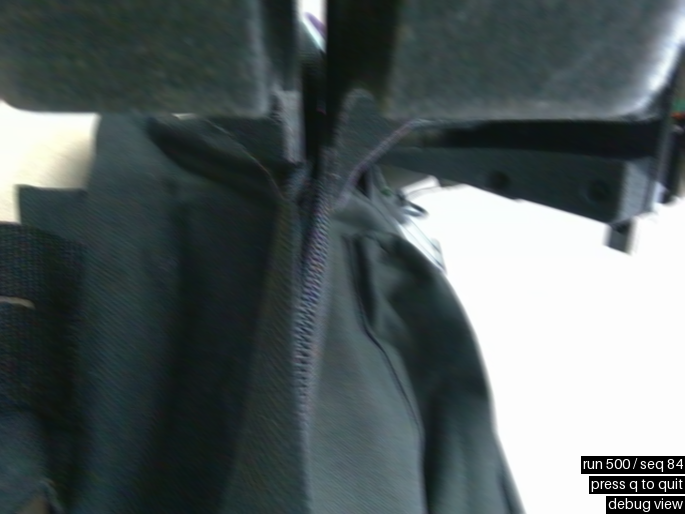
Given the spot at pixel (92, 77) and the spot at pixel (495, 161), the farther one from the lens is the spot at pixel (495, 161).
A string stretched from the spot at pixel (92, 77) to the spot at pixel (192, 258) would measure 12 cm.
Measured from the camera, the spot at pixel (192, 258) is 15 cm away.
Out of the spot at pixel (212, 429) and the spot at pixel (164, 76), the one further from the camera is the spot at pixel (212, 429).
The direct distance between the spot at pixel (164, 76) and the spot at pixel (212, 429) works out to 11 cm.
